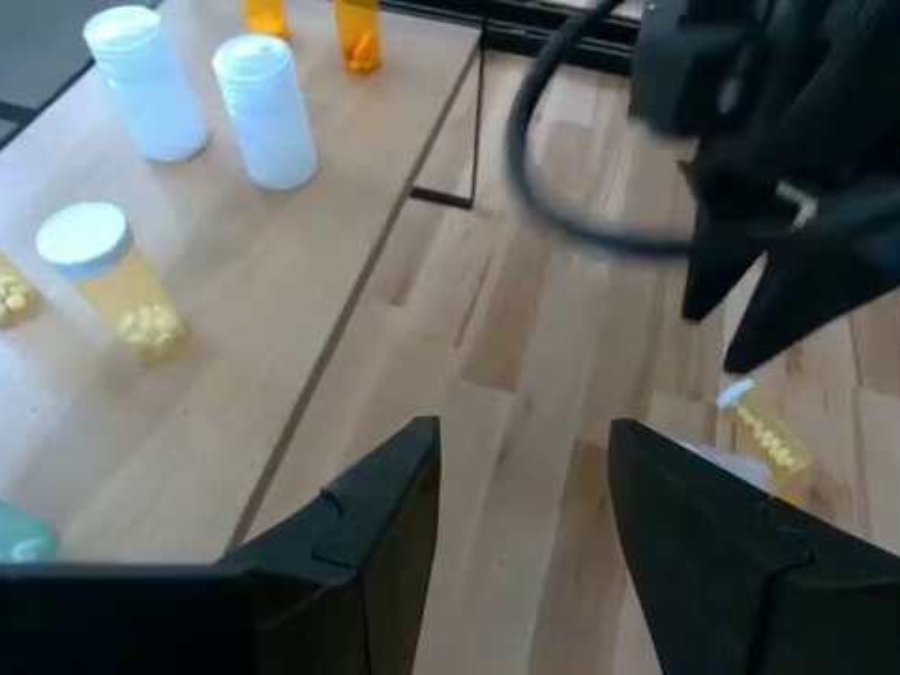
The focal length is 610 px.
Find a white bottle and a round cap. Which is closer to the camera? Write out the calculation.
White bottle: at (128, 40), depth ≈ 25.4 cm
Round cap: at (87, 240), depth ≈ 18.8 cm
Depths: 18.8 < 25.4
Answer: round cap
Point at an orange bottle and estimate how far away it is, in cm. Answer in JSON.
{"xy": [366, 57], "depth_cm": 33.8}
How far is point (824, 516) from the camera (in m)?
0.37
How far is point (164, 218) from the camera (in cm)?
27.7
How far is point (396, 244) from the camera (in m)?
0.47
